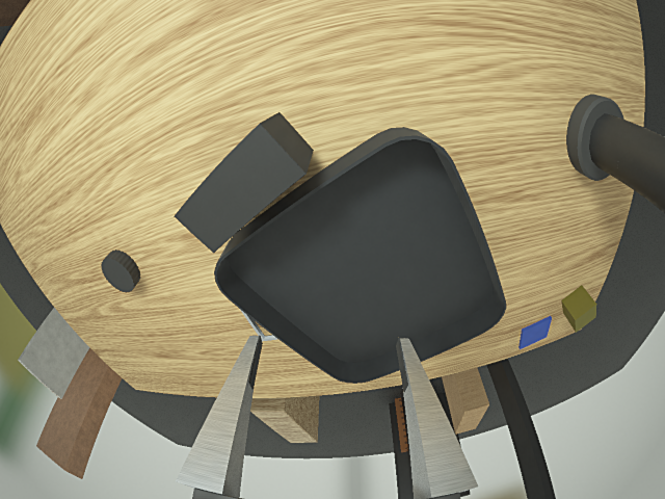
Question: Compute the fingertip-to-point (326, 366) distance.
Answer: 0.222 metres away.

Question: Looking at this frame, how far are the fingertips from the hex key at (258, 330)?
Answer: About 0.218 metres.

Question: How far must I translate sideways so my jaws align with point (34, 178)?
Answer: I'd say 0.393 metres left.

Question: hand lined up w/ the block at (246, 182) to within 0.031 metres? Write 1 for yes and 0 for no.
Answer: 0

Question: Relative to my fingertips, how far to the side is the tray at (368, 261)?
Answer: Roughly 0.035 metres right.

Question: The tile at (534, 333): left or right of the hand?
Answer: The answer is right.

